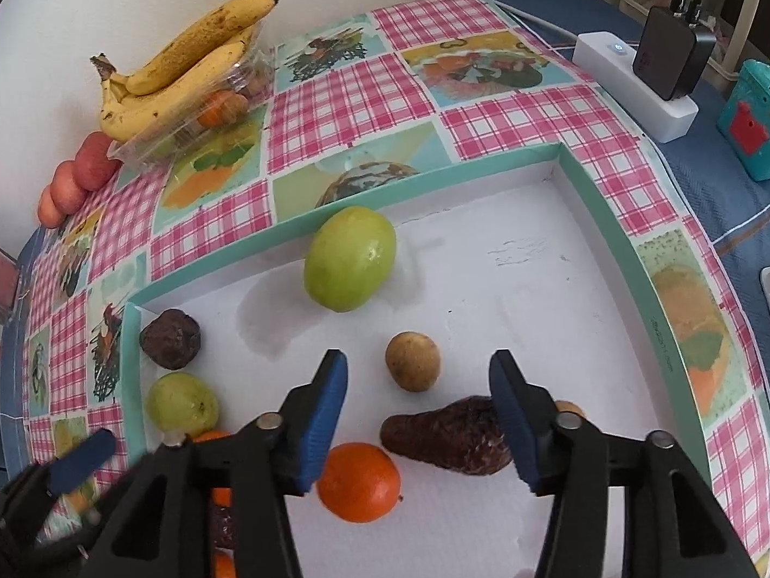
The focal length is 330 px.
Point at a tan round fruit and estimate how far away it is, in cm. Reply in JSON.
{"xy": [412, 361], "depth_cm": 13.5}
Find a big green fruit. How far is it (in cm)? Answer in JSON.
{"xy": [350, 258], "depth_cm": 14.1}
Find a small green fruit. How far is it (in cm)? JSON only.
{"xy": [182, 402], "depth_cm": 12.6}
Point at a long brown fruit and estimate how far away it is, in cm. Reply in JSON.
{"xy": [445, 434], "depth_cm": 11.3}
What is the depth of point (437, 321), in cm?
16.0
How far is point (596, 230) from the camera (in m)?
0.153
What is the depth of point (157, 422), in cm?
12.5
